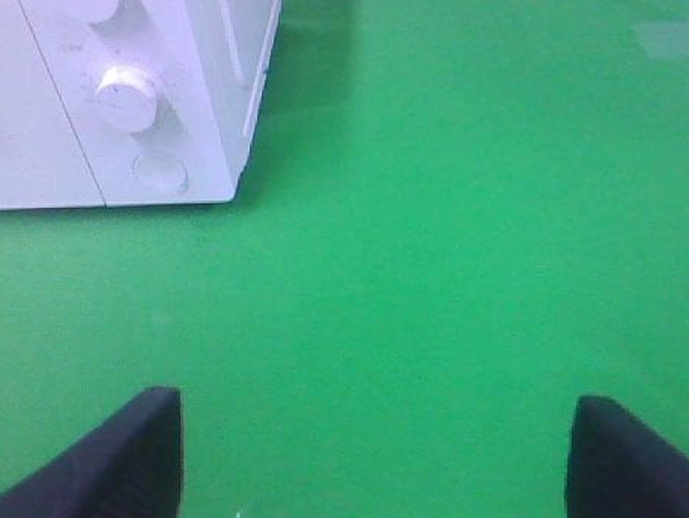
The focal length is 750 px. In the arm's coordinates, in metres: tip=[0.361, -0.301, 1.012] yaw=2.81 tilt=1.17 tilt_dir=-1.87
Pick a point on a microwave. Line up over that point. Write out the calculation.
Microwave: at (80, 48)
Going straight down, the gripper lands: below the picture
Offset right in the picture ≈ -0.174 m
Offset up in the picture ≈ 0.334 m
Picture right, in the arm's axes = (cos(yaw), sin(yaw)) = (cos(2.81), sin(2.81)) = (-0.946, 0.326)
Picture up, in the arm's axes = (-sin(yaw), cos(yaw)) = (-0.326, -0.946)
Move = offset right × picture right + offset up × picture up = -0.174 × (-0.946, 0.326) + 0.334 × (-0.326, -0.946) = (0.056, -0.373) m
New position = tip + move = (0.361, -0.301) + (0.056, -0.373) = (0.417, -0.674) m
Distance to move = √(0.056² + (-0.373)²) = 0.377 m
Lined up to begin with (within 0.02 m)? 0.377 ≥ 0.02, so no
